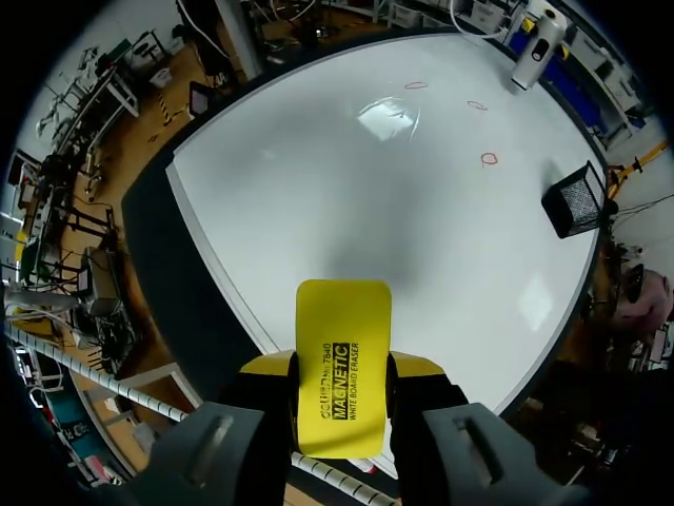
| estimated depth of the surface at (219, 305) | 212 millimetres |
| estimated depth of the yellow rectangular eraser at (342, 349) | 96 millimetres |
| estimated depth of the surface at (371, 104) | 248 millimetres |
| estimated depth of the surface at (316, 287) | 103 millimetres |
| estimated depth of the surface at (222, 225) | 225 millimetres |
